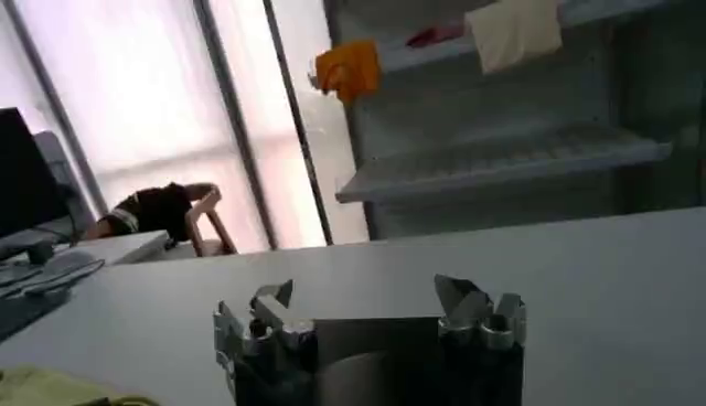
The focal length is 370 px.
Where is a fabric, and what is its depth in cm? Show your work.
Pixel: (346, 65)
Opposite edges: (319, 83), (378, 63)
Apparent size = √((378 - 319)² + (83 - 63)²) = 62 px
Physical size ≈ 18.1 cm
Distance = focal length · physical size / apparent size = 370 · 18.1 / 62 = 108.0 cm
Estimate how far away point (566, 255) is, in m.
0.429
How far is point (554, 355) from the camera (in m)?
0.295
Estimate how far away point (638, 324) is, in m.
0.305
